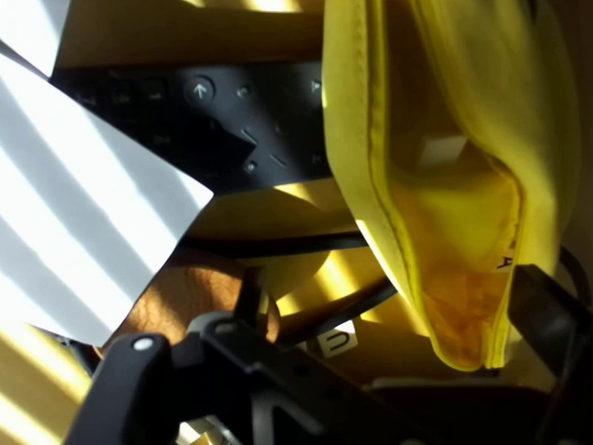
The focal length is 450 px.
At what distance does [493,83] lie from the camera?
13.9 cm

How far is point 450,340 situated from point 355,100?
94 millimetres

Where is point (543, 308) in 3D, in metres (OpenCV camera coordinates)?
(0.075, 0.026, 0.136)

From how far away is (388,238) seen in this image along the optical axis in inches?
5.83

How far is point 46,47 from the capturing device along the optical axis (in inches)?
4.85

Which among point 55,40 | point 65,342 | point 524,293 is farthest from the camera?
point 65,342

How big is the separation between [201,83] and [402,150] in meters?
0.074

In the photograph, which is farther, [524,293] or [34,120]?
[524,293]

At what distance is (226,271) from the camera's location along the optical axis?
173mm

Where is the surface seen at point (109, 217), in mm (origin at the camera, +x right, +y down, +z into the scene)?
(-58, -1, 141)

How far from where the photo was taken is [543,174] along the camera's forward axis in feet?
0.491

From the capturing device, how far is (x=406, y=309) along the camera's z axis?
0.235 metres

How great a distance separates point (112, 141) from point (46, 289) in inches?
2.23

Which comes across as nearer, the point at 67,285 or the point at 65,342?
the point at 67,285

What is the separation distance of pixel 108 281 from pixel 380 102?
0.104m

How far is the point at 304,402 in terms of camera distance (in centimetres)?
8.2

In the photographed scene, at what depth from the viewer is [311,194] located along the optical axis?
193 mm

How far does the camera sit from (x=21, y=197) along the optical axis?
0.135 metres

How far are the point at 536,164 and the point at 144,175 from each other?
0.125 m

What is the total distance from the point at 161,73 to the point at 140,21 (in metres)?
0.030

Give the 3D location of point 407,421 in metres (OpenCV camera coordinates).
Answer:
(0.018, 0.033, 0.074)

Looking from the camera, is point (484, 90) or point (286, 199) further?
point (286, 199)

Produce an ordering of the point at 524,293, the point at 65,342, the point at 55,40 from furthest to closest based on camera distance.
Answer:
1. the point at 65,342
2. the point at 524,293
3. the point at 55,40
